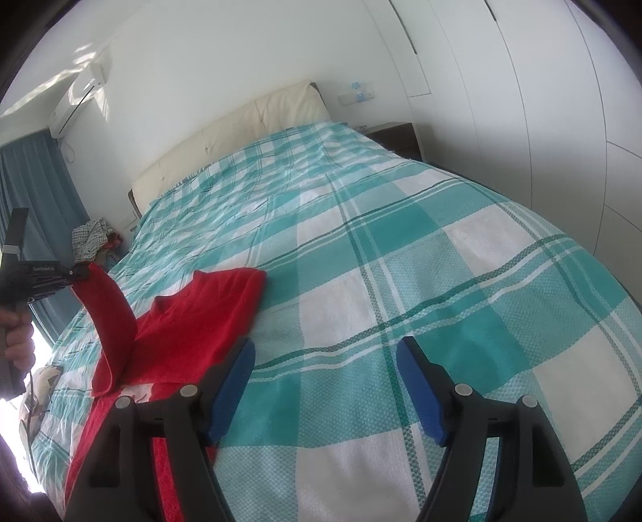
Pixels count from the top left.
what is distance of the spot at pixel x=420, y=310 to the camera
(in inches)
Approximately 7.5 inches
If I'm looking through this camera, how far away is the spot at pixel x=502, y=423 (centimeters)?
Approximately 5.5 centimeters
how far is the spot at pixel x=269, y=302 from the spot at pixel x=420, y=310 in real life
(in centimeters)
Approximately 17.4 centimeters
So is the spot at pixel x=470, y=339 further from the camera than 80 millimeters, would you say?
Yes
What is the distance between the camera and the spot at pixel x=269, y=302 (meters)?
Approximately 0.288 meters
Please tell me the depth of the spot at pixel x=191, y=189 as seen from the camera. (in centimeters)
Approximately 132.6 centimeters
